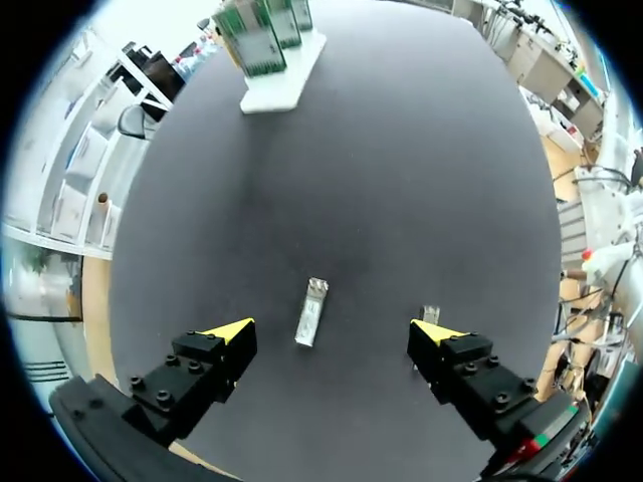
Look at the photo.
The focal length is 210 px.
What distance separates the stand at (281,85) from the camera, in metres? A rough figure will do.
0.21 metres

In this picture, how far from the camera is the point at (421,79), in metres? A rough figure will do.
0.21 metres

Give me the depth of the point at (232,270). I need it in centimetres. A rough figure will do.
18 centimetres

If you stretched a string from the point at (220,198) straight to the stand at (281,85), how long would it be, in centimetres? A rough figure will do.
17 centimetres

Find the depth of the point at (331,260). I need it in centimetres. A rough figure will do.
18 centimetres

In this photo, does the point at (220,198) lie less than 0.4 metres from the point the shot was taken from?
yes

